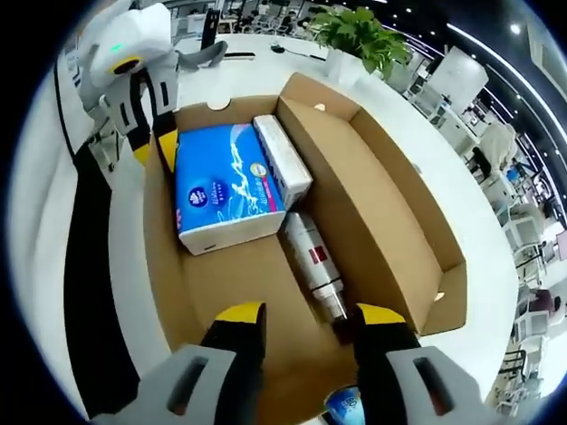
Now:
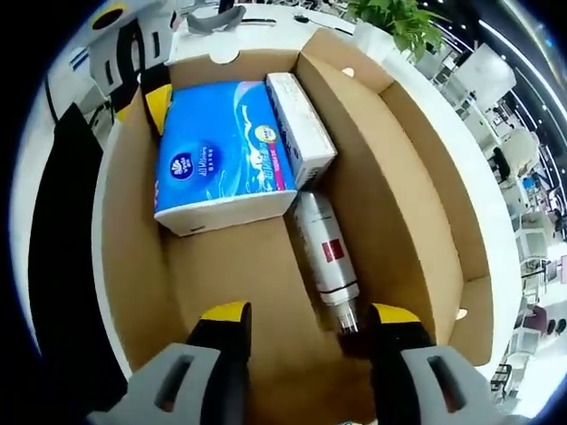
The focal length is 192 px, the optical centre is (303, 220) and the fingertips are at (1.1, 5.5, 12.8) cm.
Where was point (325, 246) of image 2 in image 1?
[311, 251]
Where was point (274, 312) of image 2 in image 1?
[276, 309]
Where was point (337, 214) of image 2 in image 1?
[318, 227]
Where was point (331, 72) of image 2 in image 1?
[305, 111]
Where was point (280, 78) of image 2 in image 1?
[264, 120]
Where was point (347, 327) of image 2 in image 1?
[338, 316]
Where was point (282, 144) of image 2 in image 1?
[271, 177]
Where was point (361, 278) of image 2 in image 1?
[343, 274]
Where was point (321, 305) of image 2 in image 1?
[314, 301]
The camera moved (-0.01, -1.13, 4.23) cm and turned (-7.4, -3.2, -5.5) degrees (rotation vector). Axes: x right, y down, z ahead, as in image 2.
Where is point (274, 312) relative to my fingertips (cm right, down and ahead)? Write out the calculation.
In image 1: (276, 309)
Lens distortion: small
Without the rotation = (276, 309) rotated by (7.4, 3.2, 5.5) degrees = (281, 278)
Parallax in y = 278 − 312 = -34 px
Pixels from centre = 278 − 220 = 58 px
Depth = (focal length × move down − pixels from centre × move ahead) / parallax = (192 × (-1.13) − 58 × 4.23) / (-34) = (-216.96 − 245.34) / (-34) = -462.3 / (-34) = 13.6 cm
Right of the camera ≈ -2.2 cm
Down from the camera ≈ 7.1 cm
Offset = (right, down, depth) − fingertips = (-2.2, 7.1, 13.6) − (1.1, 5.5, 12.8) = (-3.3, 1.6, 0.8) cm
Would the fingertips close on that exact spot? maybe
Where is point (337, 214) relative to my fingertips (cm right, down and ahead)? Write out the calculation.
In image 1: (318, 227)
Lens distortion: small
Without the rotation = (318, 227) rotated by (7.4, 3.2, 5.5) degrees = (329, 204)
Parallax in y = 204 − 214 = -10 px
Pixels from centre = 204 − 220 = -16 px
Depth = (focal length × move down − pixels from centre × move ahead) / parallax = (192 × (-1.13) − (-16) × 4.23) / (-10) = (-216.96 − (-67.68)) / (-10) = -149.28 / (-10) = 14.9 cm
Right of the camera = (x − centre x) × depth / focal length = (337 − 303) × 14.9 / 192 = 2.6 cm
Down from the camera = (y − centre y) × depth / focal length = (214 − 220) × 14.9 / 192 = -0.5 cm
Offset = (right, down, depth) − fingertips = (2.6, -0.5, 14.9) − (1.1, 5.5, 12.8) = (1.5, -6.0, 2.1) cm
Would the fingertips close on that exact spot? no
